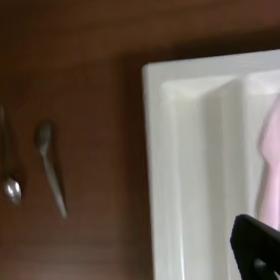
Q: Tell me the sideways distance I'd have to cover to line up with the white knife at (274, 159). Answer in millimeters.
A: Measured left/right from the fingertips, the white knife at (274, 159) sits 176 mm to the right.
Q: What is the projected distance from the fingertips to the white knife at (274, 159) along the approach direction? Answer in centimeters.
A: Measured along the approach axis, the fingertips are short of the white knife at (274, 159) by 16.7 cm.
